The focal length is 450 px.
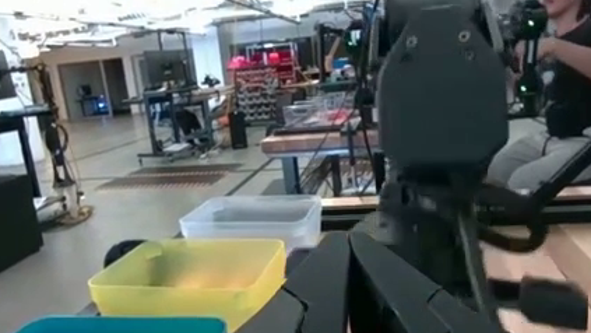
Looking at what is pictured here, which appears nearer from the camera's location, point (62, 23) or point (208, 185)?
point (208, 185)

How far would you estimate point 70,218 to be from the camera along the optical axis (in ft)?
12.705

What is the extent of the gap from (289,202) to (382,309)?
642mm

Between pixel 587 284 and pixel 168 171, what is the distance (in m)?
5.102

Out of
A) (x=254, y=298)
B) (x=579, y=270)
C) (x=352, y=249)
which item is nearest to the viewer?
(x=352, y=249)

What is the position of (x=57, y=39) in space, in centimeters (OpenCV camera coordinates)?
(-260.3, -138.6, 506.2)

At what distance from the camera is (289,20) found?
16.978 feet

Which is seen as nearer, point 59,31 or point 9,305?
point 9,305

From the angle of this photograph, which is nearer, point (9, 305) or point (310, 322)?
point (310, 322)

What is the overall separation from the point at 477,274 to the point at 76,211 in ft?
13.710

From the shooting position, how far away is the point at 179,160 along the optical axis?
5635mm

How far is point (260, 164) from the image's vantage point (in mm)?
4971

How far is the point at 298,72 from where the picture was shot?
17.232 ft

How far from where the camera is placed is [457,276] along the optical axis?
0.238 meters

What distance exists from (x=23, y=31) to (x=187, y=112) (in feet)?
6.241

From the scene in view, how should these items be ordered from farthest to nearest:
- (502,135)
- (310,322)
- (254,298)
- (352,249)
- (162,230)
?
(162,230) > (254,298) > (502,135) > (352,249) > (310,322)

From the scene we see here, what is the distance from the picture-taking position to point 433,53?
22.7 cm

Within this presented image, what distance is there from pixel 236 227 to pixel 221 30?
4.963m

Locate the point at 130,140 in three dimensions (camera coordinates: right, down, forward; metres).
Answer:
(-2.087, -0.325, 5.823)

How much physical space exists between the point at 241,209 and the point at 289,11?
4681 millimetres

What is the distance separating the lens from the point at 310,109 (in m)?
2.214

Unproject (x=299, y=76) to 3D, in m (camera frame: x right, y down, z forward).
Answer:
(0.054, -1.039, 5.263)

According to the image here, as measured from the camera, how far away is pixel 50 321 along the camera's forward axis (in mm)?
400
